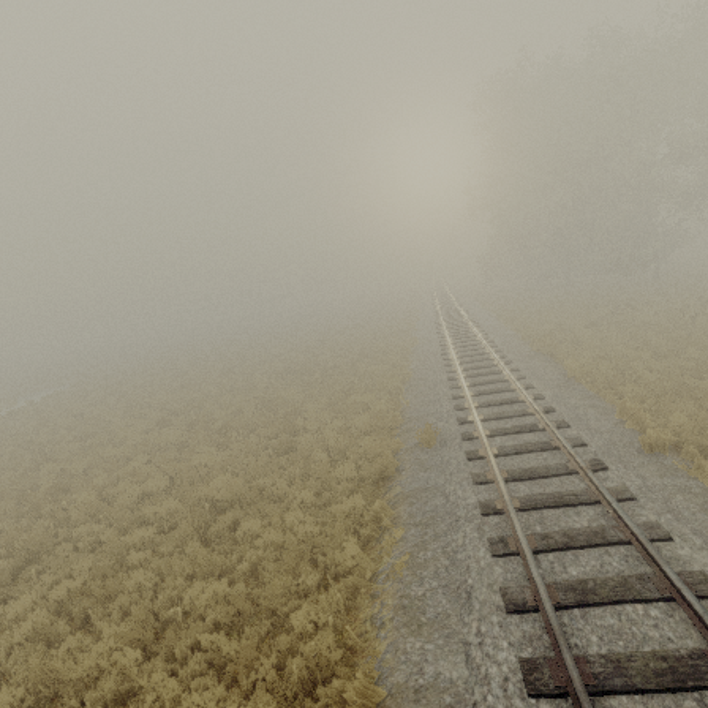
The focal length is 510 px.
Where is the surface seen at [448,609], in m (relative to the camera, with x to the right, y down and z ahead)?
(1.26, 3.42, 6.62)

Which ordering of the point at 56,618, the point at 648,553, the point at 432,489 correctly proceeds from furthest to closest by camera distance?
the point at 432,489 → the point at 56,618 → the point at 648,553

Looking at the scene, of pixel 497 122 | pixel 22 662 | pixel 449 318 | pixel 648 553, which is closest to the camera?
pixel 648 553

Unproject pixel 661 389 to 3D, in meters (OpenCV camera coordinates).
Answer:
(8.38, 0.99, 13.68)

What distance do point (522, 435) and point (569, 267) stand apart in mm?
33114

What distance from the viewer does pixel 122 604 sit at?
27.3ft

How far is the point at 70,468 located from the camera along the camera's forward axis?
16.6 metres

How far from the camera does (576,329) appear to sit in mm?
24368

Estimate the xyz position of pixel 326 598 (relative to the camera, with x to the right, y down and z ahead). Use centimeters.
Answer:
(-42, 377, 764)

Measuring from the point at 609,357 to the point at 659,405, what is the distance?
542 centimetres

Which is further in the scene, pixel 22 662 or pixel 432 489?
pixel 432 489

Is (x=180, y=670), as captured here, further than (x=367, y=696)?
Yes

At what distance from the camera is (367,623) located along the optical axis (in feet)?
23.4

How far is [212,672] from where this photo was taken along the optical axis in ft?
21.9

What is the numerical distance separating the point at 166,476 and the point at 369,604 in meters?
8.64

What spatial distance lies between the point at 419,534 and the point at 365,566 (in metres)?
1.07

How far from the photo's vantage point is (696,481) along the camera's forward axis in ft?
28.6

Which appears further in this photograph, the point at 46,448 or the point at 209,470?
the point at 46,448

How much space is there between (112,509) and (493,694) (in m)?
9.85

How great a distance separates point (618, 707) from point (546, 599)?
1.35m
